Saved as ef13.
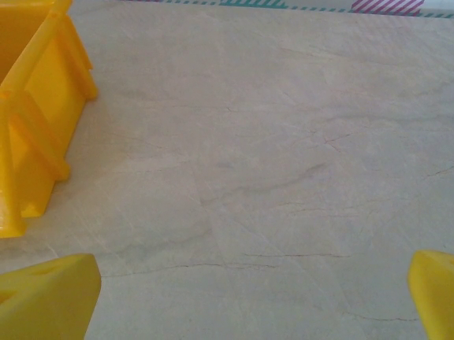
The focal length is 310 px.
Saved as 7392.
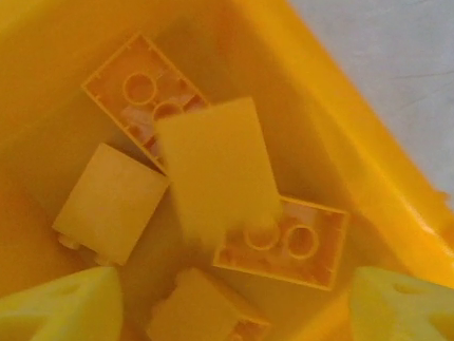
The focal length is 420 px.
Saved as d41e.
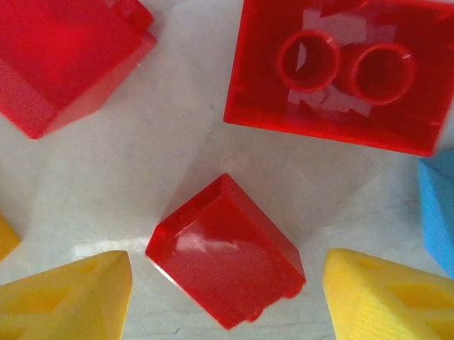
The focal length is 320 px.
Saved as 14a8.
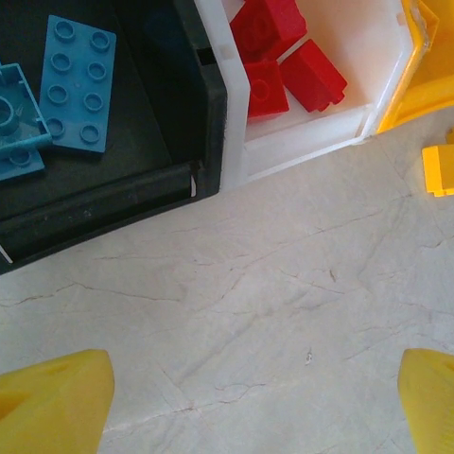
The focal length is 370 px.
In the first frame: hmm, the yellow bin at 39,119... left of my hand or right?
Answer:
left
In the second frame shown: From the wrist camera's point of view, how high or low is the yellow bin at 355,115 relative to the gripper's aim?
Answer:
up: 2.6cm
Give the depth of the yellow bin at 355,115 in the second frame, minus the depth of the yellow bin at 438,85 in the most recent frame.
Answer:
-15.2cm
